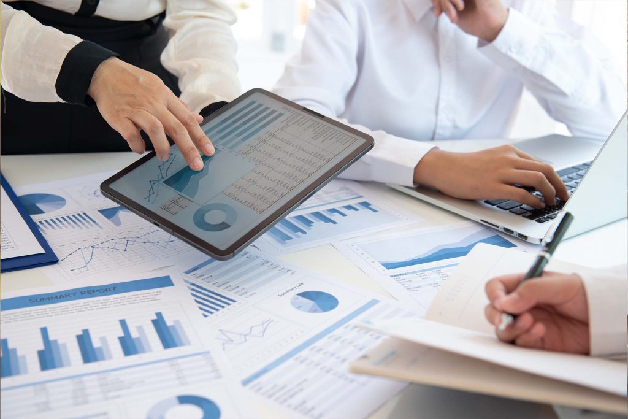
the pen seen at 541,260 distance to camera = 80.2 cm
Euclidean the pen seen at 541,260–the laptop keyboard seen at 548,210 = 31.2 cm
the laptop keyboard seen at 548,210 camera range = 110.0 cm
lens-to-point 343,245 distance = 102.1 cm
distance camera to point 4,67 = 110.1 cm
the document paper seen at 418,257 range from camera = 100.5 cm
